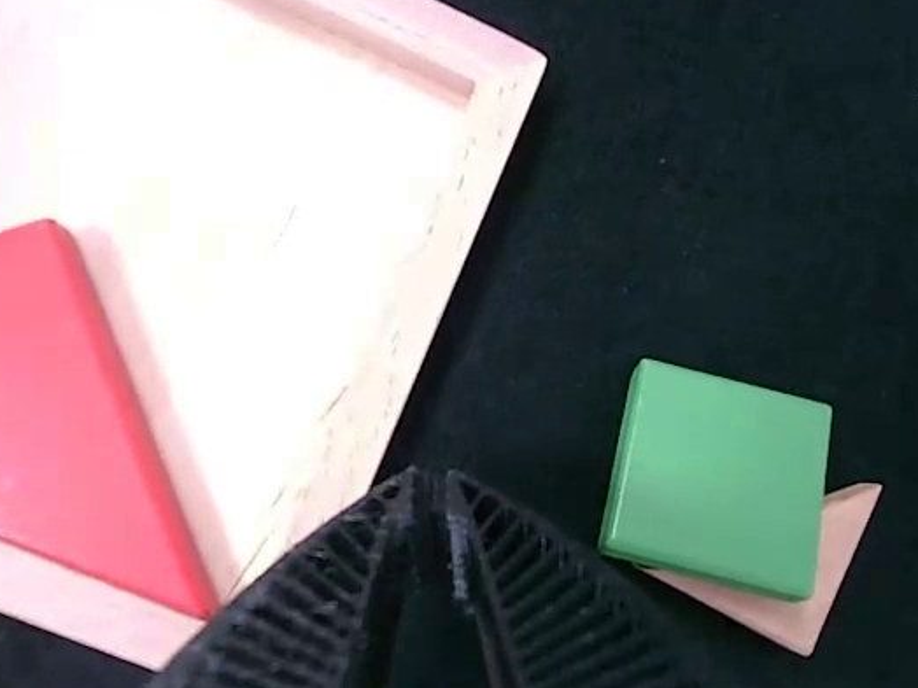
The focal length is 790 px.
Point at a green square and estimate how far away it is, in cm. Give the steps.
Location: (720, 477)
Edge pixels: (615, 455), (821, 504)
Span in the image = sqrt((821 - 615)**2 + (504 - 455)**2) = 212 px
Physical span ~ 3.6 cm
Depth = focal length * physical span / span in the image = 790 * 3.6 / 212 = 13.4 cm
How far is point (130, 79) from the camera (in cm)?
13.6
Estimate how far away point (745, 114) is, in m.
0.155
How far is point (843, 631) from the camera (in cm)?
15.0
